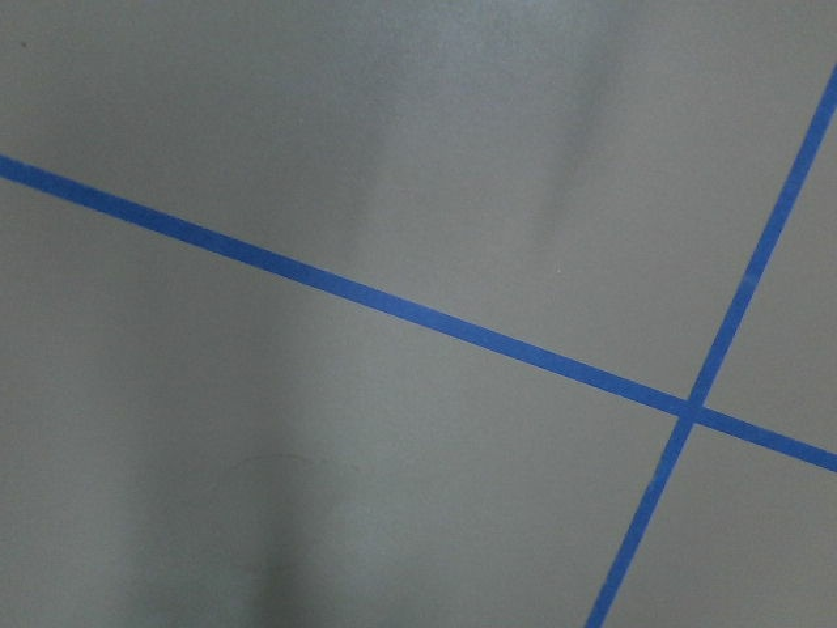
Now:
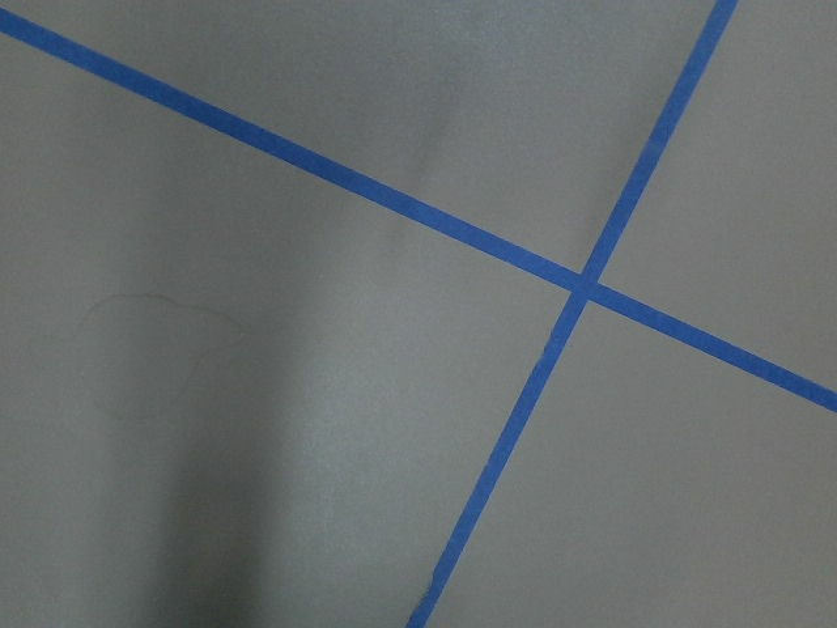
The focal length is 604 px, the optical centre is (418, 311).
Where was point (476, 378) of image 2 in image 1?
[592, 503]
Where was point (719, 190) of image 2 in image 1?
[813, 313]
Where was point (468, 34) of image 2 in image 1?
[575, 187]
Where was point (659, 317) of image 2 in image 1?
[761, 433]
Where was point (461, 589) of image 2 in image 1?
out of view
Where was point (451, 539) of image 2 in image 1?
out of view
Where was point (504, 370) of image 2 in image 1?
[618, 494]
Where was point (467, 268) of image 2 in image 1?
[580, 402]
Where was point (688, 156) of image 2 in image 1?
[782, 284]
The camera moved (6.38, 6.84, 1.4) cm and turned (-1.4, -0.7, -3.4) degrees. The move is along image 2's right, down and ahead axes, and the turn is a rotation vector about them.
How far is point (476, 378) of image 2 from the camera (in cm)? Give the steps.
Same point in image 1: (592, 503)
Lens distortion: small
Corrected for the turn = (592, 503) rotated by (1.4, 0.7, 3.4) degrees = (587, 498)
Disparity in y = 498 - 378 = 120 px
Pixels from centre = 498 - 311 = 187 px
Depth = (focal length × move down - pixels from centre × move ahead) / disparity = (604 × 6.84 - 187 × 1.4) / 120 = (4131.36 - 261.8) / 120 = 3869.56 / 120 = 32.2 cm
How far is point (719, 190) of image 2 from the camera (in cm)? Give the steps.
Same point in image 1: (813, 313)
Lens distortion: small
Corrected for the turn = (813, 313) rotated by (1.4, 0.7, 3.4) degrees = (823, 322)
Disparity in y = 322 - 190 = 132 px
Pixels from centre = 322 - 311 = 11 px
Depth = (focal length × move down - pixels from centre × move ahead) / disparity = (604 × 6.84 - 11 × 1.4) / 132 = (4131.36 - 15.4) / 132 = 4115.96 / 132 = 31.2 cm
